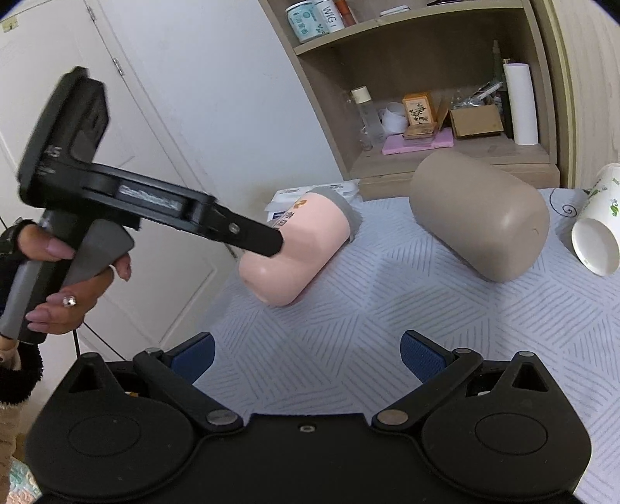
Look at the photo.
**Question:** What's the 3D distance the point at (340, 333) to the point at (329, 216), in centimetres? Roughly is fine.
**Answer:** approx. 10 cm

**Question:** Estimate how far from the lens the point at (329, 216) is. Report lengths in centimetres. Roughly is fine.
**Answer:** approx. 26 cm

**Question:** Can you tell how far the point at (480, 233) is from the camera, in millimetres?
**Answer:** approx. 165 mm

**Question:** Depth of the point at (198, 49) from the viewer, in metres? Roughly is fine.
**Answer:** approx. 0.83 m

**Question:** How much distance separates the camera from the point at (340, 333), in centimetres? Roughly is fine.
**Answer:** approx. 22 cm

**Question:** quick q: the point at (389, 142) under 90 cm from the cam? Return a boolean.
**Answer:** true

